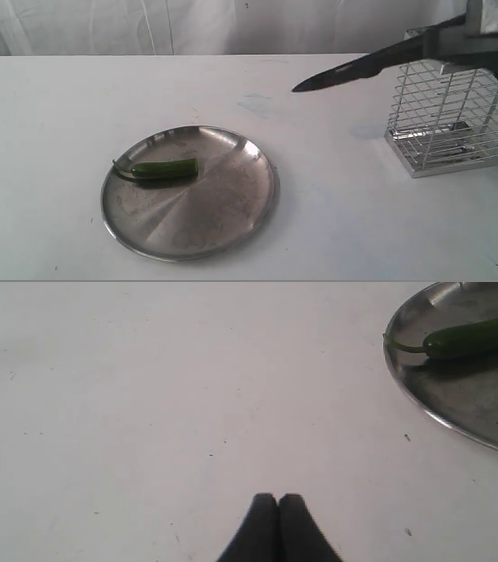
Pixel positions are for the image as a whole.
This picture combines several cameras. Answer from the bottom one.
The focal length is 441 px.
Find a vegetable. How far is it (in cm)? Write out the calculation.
Pixel: (489, 333)
Edges: (468, 324), (475, 354)
Size in the image = √((475 - 468)² + (354 - 324)²) = 31 px
Physical size ≈ 2.4 cm
Depth = focal length · physical size / size in the image = 441 · 2.4 / 31 = 34.1 cm
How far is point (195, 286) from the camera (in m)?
0.546
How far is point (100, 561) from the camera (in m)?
0.263
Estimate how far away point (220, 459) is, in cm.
31.1
